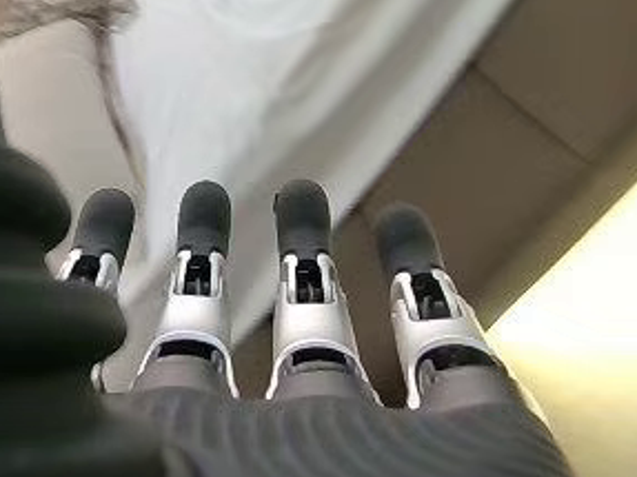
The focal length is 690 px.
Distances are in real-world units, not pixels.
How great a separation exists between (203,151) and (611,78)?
0.39 meters

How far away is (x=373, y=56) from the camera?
0.66 metres

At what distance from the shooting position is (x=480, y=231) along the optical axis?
0.67 metres

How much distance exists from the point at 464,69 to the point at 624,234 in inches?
7.63

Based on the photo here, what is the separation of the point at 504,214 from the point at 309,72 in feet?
0.70

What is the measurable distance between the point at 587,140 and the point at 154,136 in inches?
18.54

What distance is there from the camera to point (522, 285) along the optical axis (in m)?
0.68

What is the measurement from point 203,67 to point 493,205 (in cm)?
35.1

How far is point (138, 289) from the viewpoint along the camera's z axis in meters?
0.79

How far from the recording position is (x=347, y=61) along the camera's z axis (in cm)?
66.3

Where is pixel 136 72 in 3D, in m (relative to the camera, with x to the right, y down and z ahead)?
(-0.256, -0.232, 0.941)

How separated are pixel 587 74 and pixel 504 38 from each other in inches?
3.33

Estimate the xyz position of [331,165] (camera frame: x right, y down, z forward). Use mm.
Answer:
(15, -76, 735)

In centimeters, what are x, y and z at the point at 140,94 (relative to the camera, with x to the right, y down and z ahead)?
(-23.9, -19.2, 90.7)

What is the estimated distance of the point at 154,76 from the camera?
0.88m

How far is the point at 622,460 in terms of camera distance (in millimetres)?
729

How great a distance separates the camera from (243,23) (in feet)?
2.42

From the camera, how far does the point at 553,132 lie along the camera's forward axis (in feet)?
2.06
